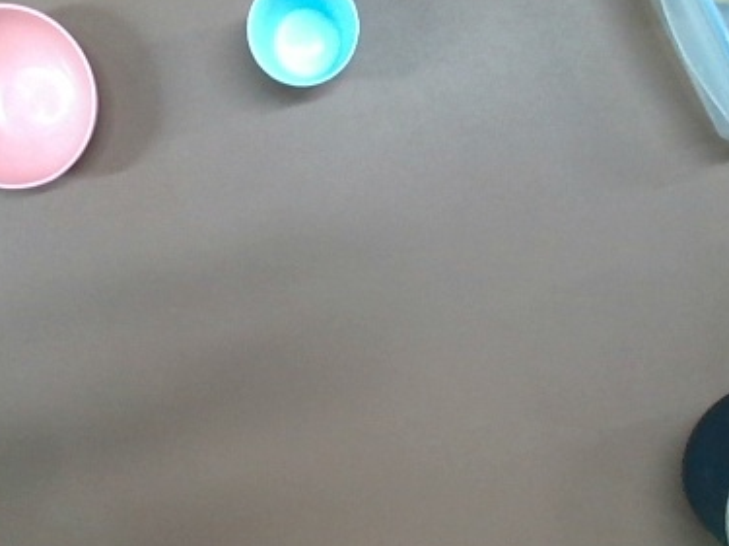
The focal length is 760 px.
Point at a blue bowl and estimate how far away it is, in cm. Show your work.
Pixel: (304, 26)
Edges: (247, 29), (358, 29)
Size in the image = 358 - 247 = 111 px
True size ≈ 8.1 cm
Depth = focal length × true size / size in the image = 760 × 8.1 / 111 = 55.5 cm
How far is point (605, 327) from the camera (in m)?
0.622
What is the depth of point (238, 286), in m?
0.630
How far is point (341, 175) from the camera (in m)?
0.608
